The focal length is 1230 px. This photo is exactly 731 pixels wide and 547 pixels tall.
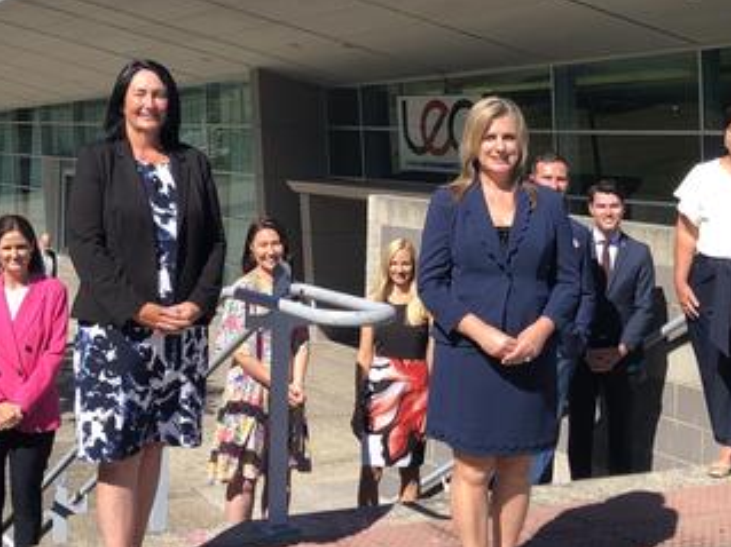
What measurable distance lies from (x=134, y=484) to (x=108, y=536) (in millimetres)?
172

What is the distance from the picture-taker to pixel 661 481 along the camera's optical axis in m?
5.49

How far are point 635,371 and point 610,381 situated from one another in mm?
136

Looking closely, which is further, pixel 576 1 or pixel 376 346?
pixel 576 1

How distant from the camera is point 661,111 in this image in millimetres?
14036

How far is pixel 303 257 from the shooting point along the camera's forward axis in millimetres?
20545

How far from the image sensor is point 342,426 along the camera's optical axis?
13278 mm

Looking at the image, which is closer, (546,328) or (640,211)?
(546,328)

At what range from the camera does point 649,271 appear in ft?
20.2

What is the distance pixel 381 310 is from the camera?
14.2ft

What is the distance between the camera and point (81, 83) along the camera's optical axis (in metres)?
25.0

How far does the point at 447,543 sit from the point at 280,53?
14913 millimetres

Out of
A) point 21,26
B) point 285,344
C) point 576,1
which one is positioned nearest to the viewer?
point 285,344

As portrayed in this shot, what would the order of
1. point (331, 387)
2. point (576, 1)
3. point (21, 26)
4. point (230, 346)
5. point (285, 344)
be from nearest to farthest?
point (285, 344) < point (230, 346) < point (576, 1) < point (331, 387) < point (21, 26)

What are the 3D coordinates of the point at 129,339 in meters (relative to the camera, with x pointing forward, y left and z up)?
(3.52, 0.68, -0.19)

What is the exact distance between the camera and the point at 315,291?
5.00 m

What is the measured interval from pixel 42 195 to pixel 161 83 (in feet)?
99.3

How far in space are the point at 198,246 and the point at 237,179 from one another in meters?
18.5

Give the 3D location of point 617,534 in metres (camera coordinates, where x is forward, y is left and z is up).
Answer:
(4.66, -0.95, -0.99)

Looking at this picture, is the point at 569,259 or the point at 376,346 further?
the point at 376,346

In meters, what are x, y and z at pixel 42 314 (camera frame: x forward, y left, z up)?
(5.22, 1.39, -0.18)

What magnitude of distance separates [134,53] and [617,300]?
15.5 m

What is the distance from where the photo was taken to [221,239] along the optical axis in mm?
3740
